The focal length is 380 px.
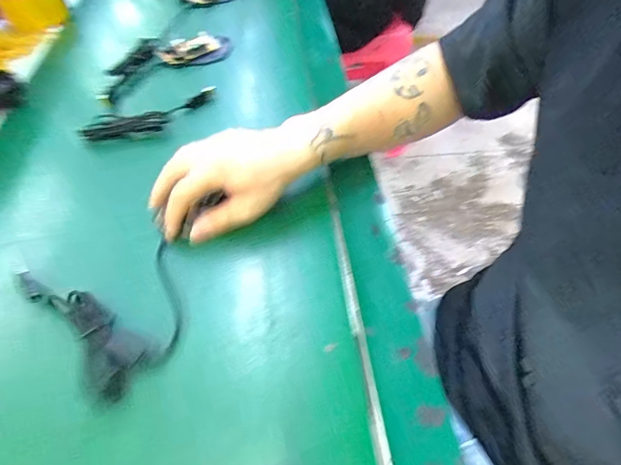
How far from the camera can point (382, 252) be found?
35.0 cm

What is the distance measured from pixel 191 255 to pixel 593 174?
0.319 metres

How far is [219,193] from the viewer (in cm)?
34.5

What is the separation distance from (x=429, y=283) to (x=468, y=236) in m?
0.255

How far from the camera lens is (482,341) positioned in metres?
0.347

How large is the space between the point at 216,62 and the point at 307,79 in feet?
0.822

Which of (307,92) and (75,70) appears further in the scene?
(307,92)

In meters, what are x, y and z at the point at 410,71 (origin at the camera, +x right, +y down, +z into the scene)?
(0.101, -0.162, 0.381)

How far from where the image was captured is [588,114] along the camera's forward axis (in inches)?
8.32

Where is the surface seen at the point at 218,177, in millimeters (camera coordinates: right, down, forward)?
(-82, -49, 338)

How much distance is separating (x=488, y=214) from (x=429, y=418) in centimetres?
126.7

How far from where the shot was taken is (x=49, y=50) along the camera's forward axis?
2.041 feet

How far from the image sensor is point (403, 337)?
30.4 centimetres

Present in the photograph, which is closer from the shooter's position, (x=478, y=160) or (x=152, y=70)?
(x=152, y=70)

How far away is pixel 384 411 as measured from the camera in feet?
0.883

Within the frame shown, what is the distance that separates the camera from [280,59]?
71.8 centimetres

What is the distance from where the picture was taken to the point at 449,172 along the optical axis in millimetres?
1532

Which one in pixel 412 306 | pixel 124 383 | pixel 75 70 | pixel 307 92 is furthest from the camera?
pixel 307 92

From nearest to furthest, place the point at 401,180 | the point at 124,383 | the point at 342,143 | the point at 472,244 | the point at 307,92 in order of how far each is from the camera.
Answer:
the point at 124,383, the point at 342,143, the point at 307,92, the point at 472,244, the point at 401,180

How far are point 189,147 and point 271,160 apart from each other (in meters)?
0.083

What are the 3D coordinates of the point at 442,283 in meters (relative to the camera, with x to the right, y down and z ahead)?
(0.419, 0.163, 1.199)

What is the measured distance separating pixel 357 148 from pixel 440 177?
1.235 metres
